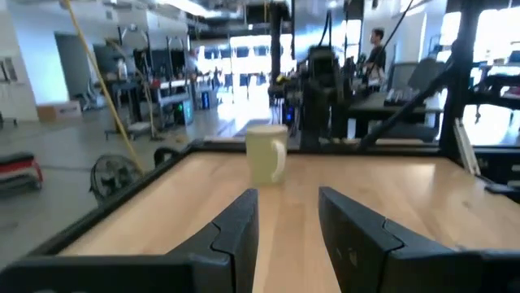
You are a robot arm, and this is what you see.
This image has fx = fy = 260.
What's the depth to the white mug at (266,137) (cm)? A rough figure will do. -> 53cm.
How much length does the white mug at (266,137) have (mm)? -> 125mm.
